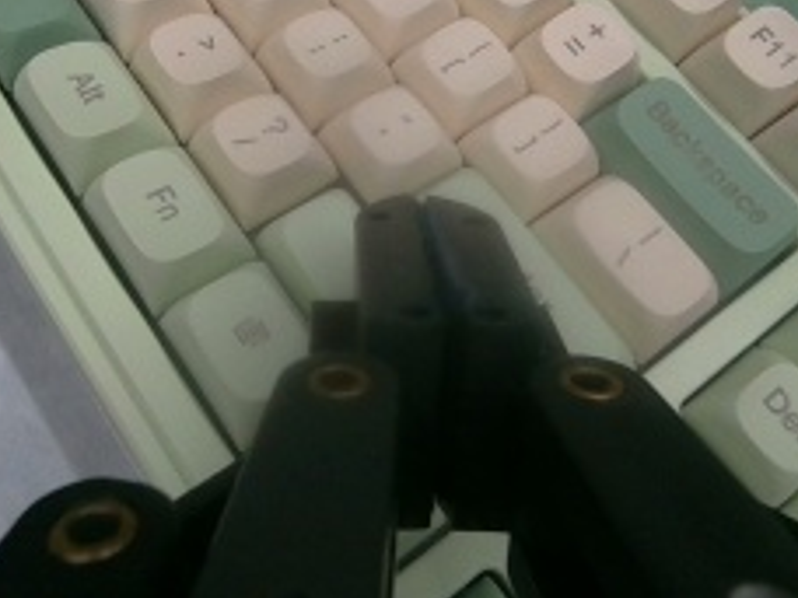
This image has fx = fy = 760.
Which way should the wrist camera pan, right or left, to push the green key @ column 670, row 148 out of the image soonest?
left
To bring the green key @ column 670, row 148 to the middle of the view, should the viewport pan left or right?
right
